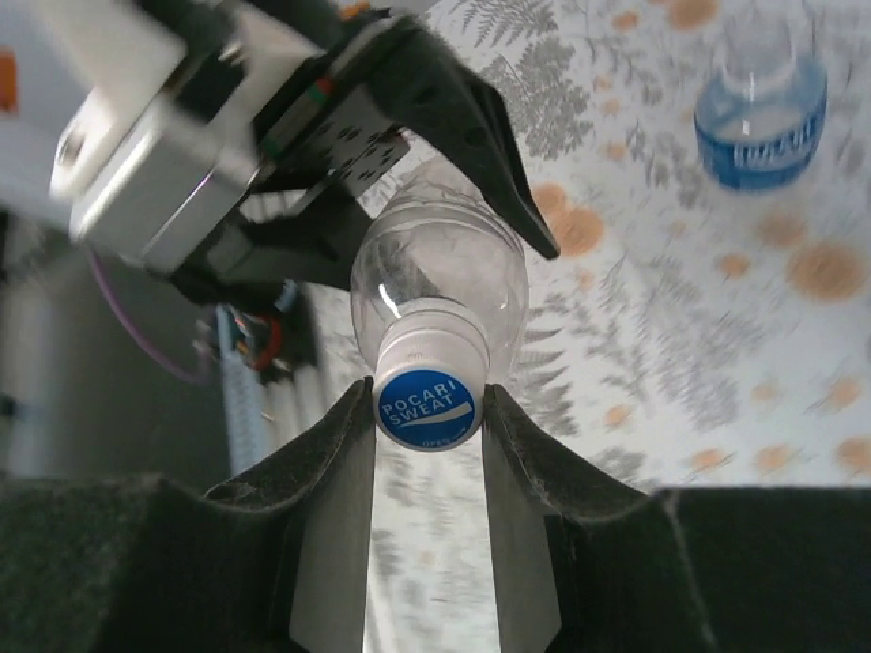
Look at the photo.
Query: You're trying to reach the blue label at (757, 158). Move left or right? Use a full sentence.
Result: Aligning the TCP with the blue label at (757, 158) requires a shift to the right.
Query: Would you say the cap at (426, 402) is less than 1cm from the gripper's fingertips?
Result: No.
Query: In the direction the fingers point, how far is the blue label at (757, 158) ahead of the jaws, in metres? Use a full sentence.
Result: Along the gripper's pointing direction, the blue label at (757, 158) lies ahead of the fingertips by 0.168m.
